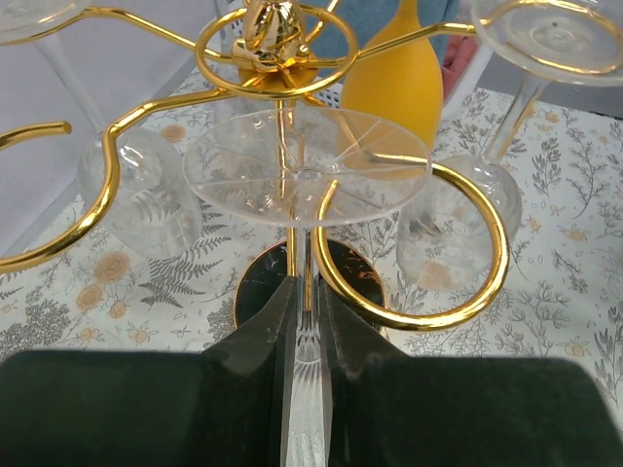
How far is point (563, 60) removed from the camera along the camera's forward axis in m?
0.130

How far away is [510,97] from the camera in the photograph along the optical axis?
560 millimetres

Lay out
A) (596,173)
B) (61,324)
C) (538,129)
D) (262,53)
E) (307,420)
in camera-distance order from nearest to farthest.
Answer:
(262,53), (307,420), (61,324), (596,173), (538,129)

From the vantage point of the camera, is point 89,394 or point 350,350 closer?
point 89,394

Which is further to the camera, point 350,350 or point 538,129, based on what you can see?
point 538,129

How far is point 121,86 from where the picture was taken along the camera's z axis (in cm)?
55.5

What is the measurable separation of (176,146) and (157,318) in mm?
253

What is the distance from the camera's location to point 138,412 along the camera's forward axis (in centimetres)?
3.2

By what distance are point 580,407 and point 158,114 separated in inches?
24.75

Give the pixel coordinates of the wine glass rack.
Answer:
(271, 34)

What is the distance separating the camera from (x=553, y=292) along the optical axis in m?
0.400

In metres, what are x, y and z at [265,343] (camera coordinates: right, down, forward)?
(-0.011, 0.023, 0.084)

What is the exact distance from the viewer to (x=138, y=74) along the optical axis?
0.577 metres

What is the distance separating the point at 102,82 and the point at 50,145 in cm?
11.6

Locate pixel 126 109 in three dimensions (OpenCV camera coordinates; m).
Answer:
(-0.289, -0.198, 0.576)

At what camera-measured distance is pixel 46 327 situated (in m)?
0.402

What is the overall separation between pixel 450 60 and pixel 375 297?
33.9cm

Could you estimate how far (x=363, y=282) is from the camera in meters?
0.397
